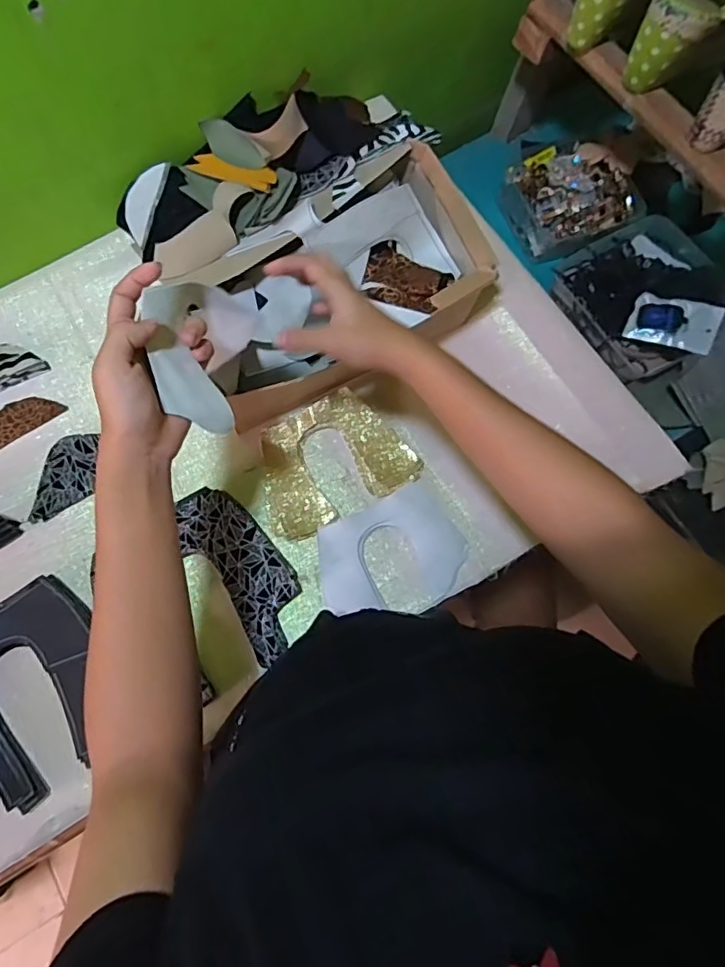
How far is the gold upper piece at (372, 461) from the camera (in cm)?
59.9
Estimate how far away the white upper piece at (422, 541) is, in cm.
57.8
